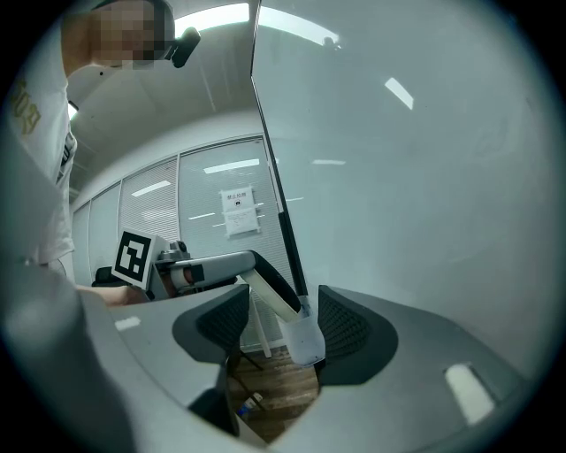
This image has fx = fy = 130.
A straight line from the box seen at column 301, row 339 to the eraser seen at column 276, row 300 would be 8cm long.
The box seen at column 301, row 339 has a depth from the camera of 16cm.
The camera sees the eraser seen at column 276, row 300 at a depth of 16cm.
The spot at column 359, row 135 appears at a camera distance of 7cm.
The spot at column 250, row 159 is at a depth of 136cm.
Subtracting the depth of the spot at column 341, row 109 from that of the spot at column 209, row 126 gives 128cm.
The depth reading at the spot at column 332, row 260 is 14cm.
